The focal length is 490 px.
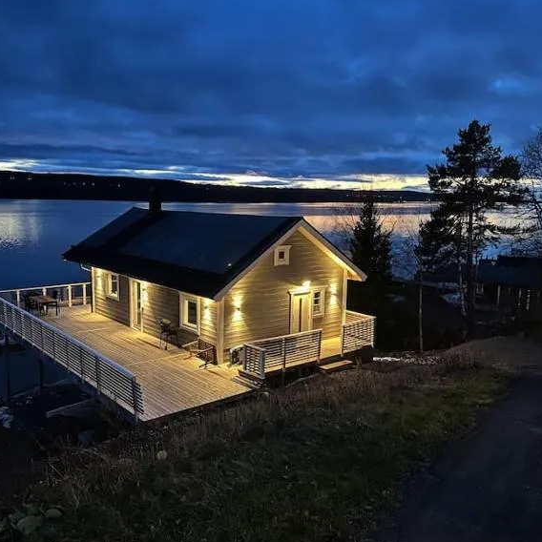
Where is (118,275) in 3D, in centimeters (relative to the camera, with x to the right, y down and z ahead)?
(-561, 16, 1813)

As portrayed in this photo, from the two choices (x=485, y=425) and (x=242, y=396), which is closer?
(x=485, y=425)

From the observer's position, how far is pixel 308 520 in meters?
5.17

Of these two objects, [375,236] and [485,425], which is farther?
[375,236]

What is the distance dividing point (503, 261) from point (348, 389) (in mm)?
37259

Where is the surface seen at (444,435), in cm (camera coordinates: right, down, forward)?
(269, 255, 769)

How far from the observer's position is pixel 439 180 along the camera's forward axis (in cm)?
2892

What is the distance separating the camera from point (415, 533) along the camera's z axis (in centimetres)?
506

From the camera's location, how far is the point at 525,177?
26223 mm

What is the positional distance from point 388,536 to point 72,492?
337cm

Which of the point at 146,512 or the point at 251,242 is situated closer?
the point at 146,512

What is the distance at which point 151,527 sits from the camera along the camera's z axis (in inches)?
195

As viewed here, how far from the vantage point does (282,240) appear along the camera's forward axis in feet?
48.9

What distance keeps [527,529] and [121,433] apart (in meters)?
7.63

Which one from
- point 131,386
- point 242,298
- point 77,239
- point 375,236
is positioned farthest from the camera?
point 77,239

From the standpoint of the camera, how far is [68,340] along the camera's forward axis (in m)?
14.0

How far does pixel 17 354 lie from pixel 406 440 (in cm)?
2347

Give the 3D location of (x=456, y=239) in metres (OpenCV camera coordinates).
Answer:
(10.75, -1.85, 28.69)

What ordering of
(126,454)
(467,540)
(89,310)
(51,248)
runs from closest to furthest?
(467,540)
(126,454)
(89,310)
(51,248)

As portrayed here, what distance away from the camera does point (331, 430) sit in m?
7.50

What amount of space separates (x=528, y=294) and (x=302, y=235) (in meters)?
25.1

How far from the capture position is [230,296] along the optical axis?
14.2 metres

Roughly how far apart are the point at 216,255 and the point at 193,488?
9.83m
